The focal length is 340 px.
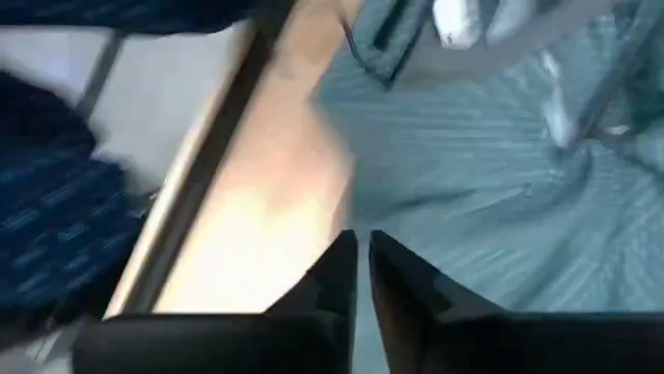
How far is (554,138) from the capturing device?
0.794 ft

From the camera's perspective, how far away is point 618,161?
0.232m

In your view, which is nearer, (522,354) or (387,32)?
(522,354)

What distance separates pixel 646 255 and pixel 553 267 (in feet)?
0.215

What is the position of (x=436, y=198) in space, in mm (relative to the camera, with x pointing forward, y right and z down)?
(256, 78, 7)

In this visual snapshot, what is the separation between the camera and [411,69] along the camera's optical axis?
269mm

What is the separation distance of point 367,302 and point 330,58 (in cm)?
20.9

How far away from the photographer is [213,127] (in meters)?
0.299

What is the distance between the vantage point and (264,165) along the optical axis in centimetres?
30.1

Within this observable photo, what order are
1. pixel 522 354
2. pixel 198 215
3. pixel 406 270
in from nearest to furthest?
pixel 522 354, pixel 406 270, pixel 198 215

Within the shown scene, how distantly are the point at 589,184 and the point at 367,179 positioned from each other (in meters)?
0.158

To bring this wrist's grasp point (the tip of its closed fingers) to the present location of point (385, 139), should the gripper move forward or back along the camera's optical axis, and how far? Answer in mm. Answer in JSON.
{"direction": "forward", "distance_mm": 160}

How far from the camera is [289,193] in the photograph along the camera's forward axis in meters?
0.296

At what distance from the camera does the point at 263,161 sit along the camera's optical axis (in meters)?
0.301

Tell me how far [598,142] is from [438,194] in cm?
11.5

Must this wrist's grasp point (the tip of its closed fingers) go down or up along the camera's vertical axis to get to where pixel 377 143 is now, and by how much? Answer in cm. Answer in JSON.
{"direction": "up", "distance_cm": 5.6}

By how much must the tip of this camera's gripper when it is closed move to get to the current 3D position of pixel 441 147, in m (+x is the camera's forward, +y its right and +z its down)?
(0.150, 0.073, -0.052)

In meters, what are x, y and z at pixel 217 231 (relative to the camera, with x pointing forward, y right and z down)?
(0.307, -0.107, 0.038)

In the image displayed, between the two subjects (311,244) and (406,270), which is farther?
(311,244)

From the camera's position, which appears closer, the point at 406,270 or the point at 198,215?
the point at 406,270

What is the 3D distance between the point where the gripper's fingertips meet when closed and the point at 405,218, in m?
0.154

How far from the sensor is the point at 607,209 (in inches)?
9.05

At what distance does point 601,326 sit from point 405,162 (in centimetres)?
23.3

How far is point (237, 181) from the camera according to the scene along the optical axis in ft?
0.999

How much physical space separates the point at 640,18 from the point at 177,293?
0.435 metres

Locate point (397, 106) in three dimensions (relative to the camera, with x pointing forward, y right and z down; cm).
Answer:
(26.9, 5.1, -6.7)

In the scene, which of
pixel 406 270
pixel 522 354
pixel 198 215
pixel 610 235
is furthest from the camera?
pixel 198 215
